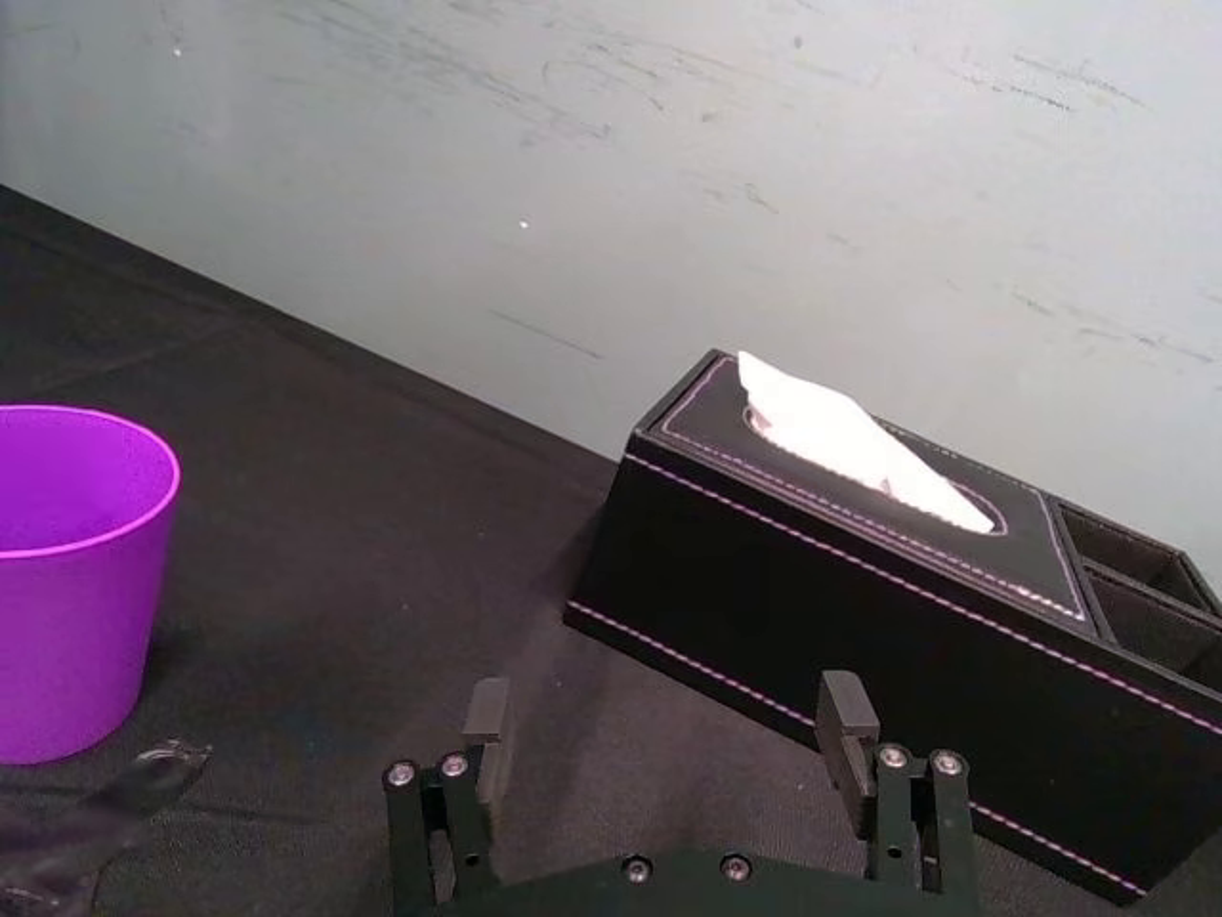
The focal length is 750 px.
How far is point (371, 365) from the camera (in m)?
0.456
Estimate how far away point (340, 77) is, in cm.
69.3
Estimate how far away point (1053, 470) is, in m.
0.610
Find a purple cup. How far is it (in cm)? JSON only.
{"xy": [86, 476], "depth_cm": 21.6}
